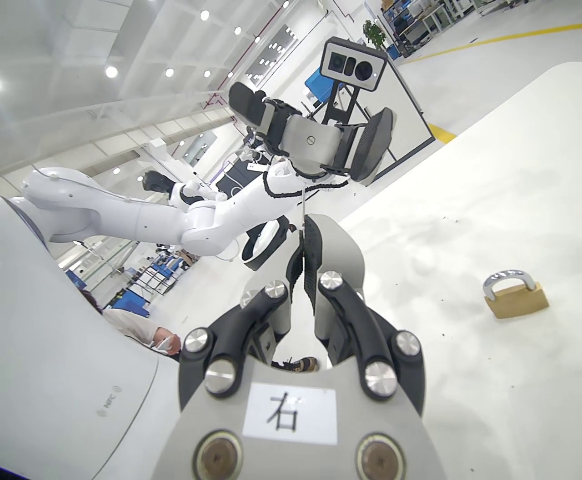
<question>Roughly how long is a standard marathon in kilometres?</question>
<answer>About 42 kilometres</answer>
<question>Seen from the camera, which is farther off, the spot at pixel (x=452, y=284) or the padlock located at (x=516, y=297)? Return JSON.</question>
<answer>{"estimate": "spot at pixel (x=452, y=284)"}</answer>
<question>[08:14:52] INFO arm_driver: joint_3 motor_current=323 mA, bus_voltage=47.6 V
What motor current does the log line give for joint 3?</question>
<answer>323 mA</answer>
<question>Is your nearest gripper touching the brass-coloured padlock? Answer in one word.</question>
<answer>No</answer>
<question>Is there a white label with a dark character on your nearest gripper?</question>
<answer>Yes, there is</answer>
<question>What's the straight distance from the spot at pixel (x=350, y=34) over to the padlock located at (x=516, y=297)? I need it in m. Return JSON.</question>
<answer>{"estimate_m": 7.08}</answer>
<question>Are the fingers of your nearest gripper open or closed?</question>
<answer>Closed, or nearly closed</answer>
